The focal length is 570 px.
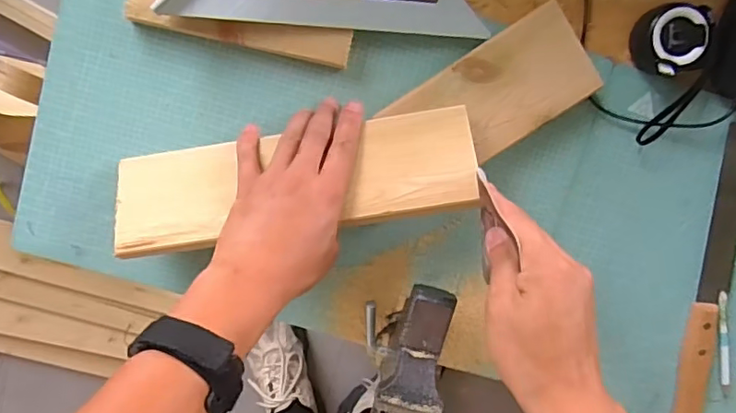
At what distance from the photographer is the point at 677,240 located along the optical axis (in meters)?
0.502

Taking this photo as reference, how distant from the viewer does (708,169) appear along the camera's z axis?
0.493 metres

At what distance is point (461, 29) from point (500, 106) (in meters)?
0.070

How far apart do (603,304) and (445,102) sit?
9.56 inches

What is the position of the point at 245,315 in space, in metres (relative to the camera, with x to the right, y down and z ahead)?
(-0.075, 0.067, 0.349)

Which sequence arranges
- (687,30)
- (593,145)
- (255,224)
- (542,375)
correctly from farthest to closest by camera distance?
(593,145), (687,30), (255,224), (542,375)

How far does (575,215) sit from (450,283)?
0.415 feet

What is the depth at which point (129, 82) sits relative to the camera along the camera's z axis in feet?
1.541

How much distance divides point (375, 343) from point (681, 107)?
0.320 meters

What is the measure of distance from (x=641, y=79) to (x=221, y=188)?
36.0 centimetres

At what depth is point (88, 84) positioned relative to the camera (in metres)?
0.468

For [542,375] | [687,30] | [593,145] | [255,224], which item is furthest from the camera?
[593,145]

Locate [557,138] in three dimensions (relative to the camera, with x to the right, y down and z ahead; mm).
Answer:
(164, -59, 490)

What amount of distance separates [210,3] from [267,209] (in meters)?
0.171

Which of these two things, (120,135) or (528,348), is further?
(120,135)

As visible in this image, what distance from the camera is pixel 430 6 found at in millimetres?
456

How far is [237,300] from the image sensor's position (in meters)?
0.354

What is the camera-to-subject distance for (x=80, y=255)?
1.616 feet

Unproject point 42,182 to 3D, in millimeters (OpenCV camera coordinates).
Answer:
(-274, -21, 478)

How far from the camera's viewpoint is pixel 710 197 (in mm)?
493

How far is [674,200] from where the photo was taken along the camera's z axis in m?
0.498

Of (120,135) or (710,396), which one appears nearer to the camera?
(120,135)

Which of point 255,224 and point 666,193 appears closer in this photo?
point 255,224
